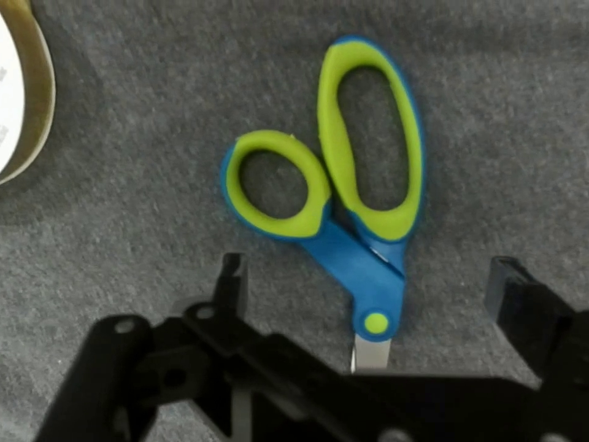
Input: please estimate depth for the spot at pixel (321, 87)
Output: ~6.9 inches
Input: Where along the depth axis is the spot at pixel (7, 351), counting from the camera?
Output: ~9.0 inches
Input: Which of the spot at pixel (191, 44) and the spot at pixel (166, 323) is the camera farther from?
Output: The spot at pixel (191, 44)
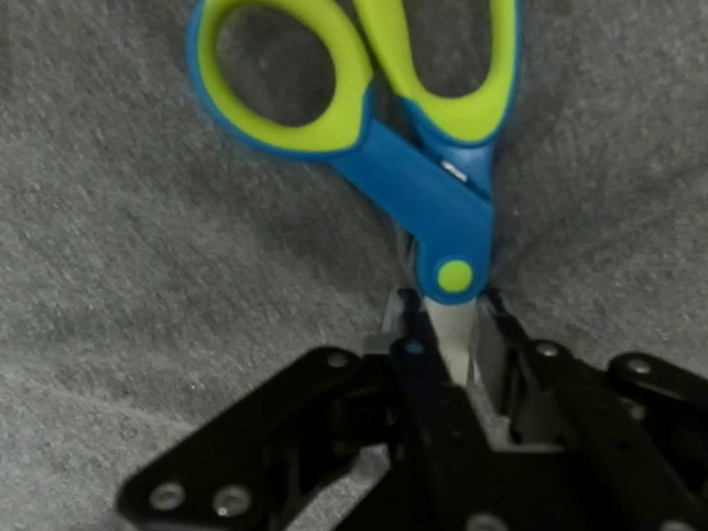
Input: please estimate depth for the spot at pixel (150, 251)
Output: ~7.3 inches
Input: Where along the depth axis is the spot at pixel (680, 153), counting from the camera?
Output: ~6.5 inches
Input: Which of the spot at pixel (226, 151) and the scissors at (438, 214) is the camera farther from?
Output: The spot at pixel (226, 151)
